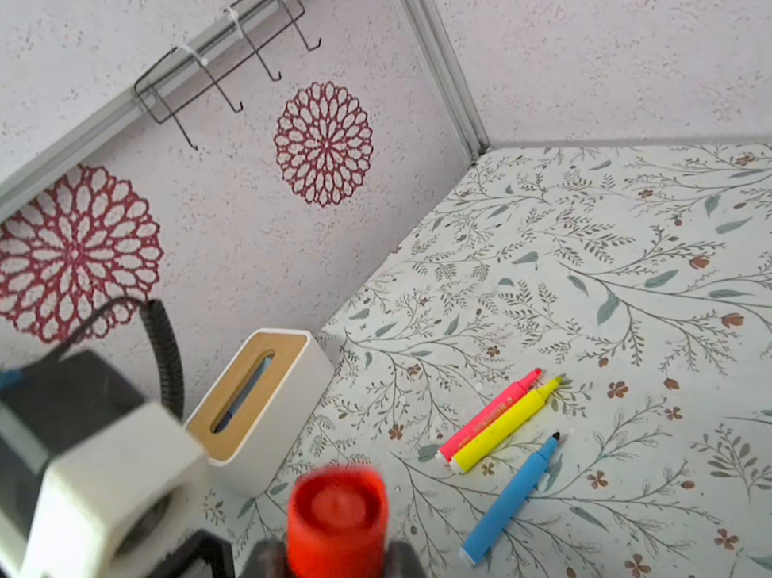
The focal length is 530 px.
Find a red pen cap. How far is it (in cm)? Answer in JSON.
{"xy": [337, 507], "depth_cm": 8.3}
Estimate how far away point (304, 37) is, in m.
0.748
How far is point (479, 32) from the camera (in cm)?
78.9
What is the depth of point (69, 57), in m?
0.606
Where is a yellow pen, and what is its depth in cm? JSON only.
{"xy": [533, 402], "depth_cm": 46.7}
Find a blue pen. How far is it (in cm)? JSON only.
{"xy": [523, 484], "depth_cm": 41.7}
